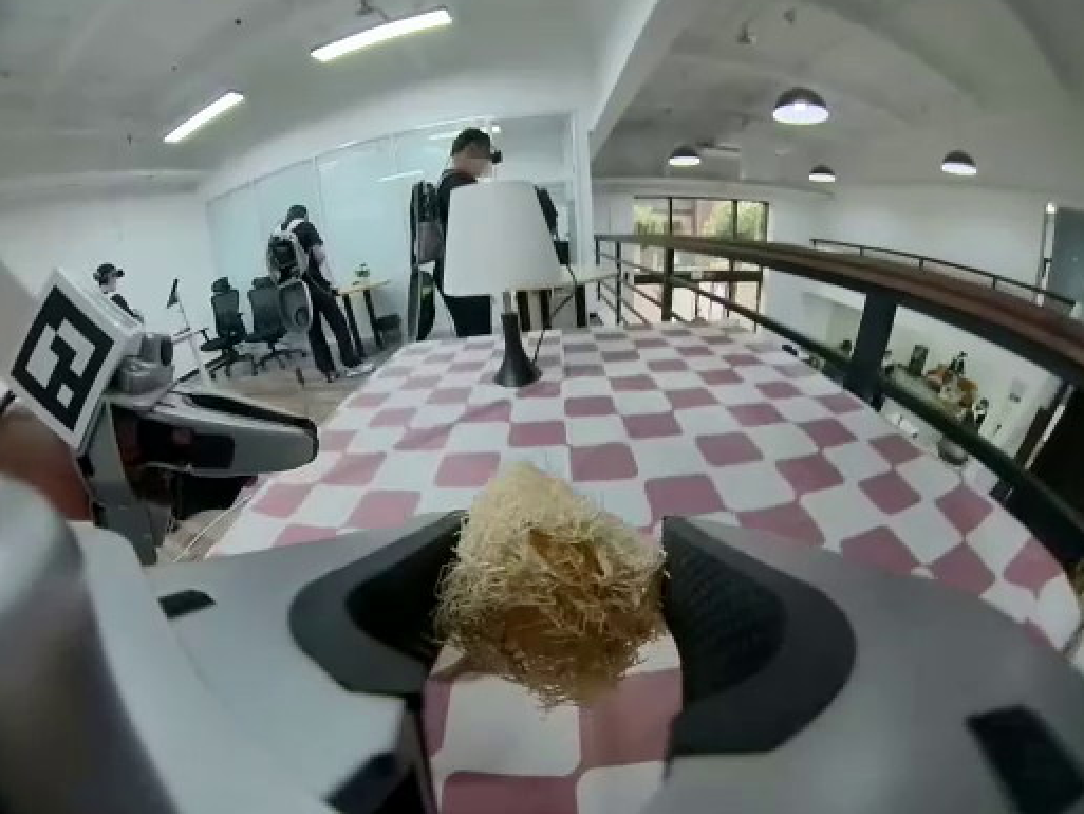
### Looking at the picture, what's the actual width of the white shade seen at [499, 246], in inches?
6.5 in

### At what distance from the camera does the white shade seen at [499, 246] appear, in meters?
0.467 m

